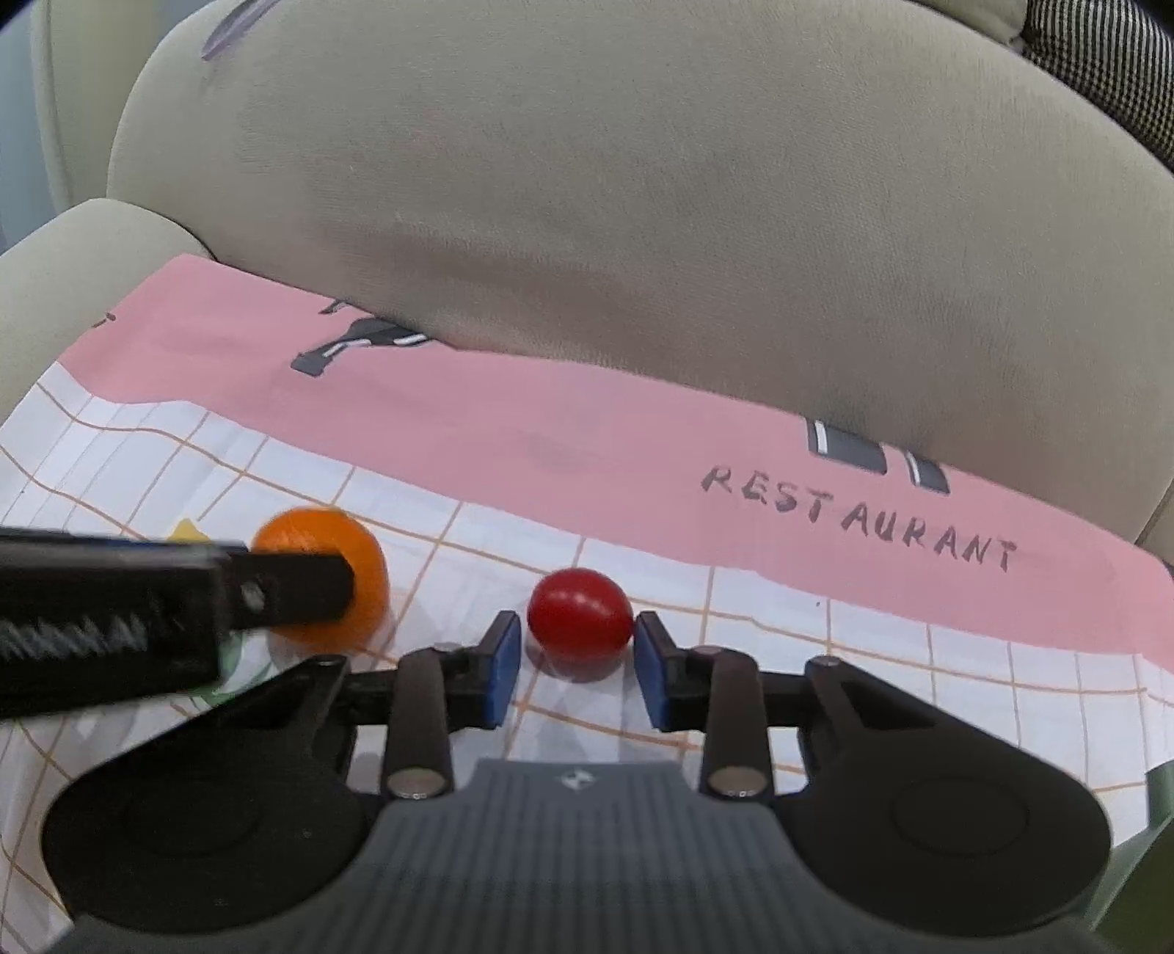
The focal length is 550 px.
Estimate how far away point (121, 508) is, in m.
0.179
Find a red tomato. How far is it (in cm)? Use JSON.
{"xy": [580, 617], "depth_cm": 13.5}
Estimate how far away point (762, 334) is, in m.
0.262
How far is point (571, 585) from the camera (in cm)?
13.9
